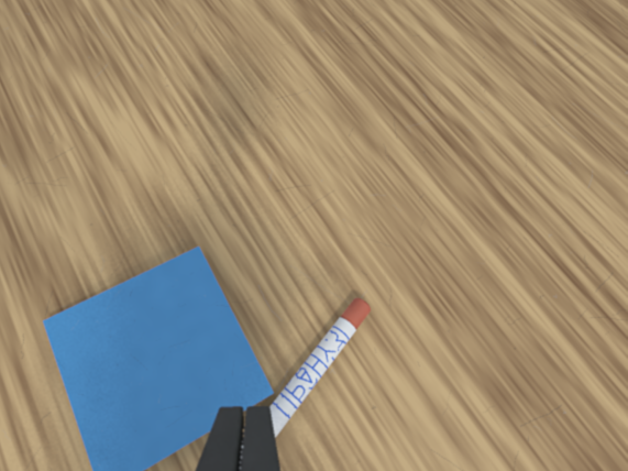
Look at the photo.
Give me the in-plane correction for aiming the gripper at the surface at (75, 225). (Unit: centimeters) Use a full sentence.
Pointing the fingers straight at the surface at (75, 225) calls for a shift of 10.4 centimetres to the left and 2.3 centimetres up.
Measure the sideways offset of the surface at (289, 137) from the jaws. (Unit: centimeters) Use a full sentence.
The left/right gap between the gripper fingers and the surface at (289, 137) measures 1.7 centimetres to the right.
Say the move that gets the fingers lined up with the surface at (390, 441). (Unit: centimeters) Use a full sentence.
To center the surface at (390, 441) on the tool axis, the gripper moves 6.3 centimetres to the right and 6.6 centimetres down.
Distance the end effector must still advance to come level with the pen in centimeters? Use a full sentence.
In the pointing direction, the distance still to close between the jaws and the pen is 7.0 centimetres.
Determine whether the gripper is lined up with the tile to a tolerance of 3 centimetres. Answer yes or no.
no
